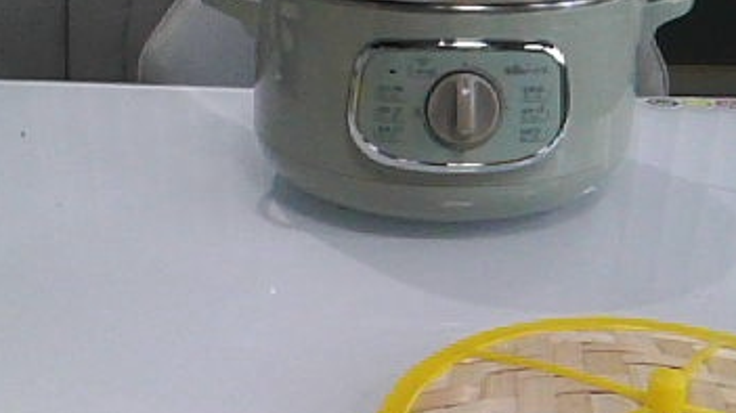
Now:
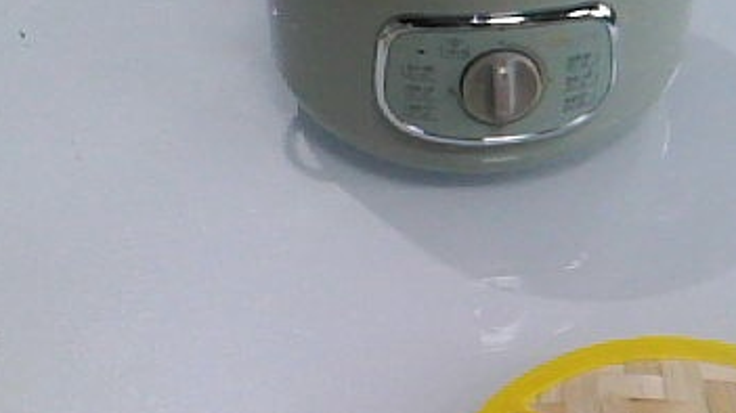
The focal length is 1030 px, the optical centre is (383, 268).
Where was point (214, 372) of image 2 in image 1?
[168, 341]
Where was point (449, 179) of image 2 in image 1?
[412, 233]
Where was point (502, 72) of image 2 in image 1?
[464, 92]
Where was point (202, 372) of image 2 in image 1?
[155, 341]
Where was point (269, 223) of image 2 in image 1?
[236, 252]
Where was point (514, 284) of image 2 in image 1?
[471, 298]
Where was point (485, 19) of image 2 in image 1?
[451, 43]
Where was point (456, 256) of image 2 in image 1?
[415, 279]
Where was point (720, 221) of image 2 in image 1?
[669, 268]
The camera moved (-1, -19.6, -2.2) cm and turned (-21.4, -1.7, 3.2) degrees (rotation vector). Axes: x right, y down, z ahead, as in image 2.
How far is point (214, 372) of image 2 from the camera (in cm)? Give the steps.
In image 1: (168, 341)
Lens distortion: small
Corrected for the turn = (168, 341) rotated by (21.4, 1.7, -3.2) degrees = (185, -41)
Parallax in y = -41 − 372 = -413 px
Pixels from centre = -41 − 268 = -309 px
Depth = (focal length × move down − pixels from centre × move ahead) ÷ parallax = (1030 × (-19.6) − (-309) × (-2.2)) ÷ (-413) = (-20188 − 679.8) ÷ (-413) = -20867.8 ÷ (-413) = 50.5 cm
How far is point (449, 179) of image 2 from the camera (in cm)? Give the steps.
In image 1: (412, 233)
Lens distortion: small
Corrected for the turn = (412, 233) rotated by (21.4, 1.7, -3.2) degrees = (433, -179)
Parallax in y = -179 − 179 = -358 px
Pixels from centre = -179 − 268 = -447 px
Depth = (focal length × move down − pixels from centre × move ahead) ÷ parallax = (1030 × (-19.6) − (-447) × (-2.2)) ÷ (-358) = (-20188 − 983.4) ÷ (-358) = -21171.4 ÷ (-358) = 59.1 cm
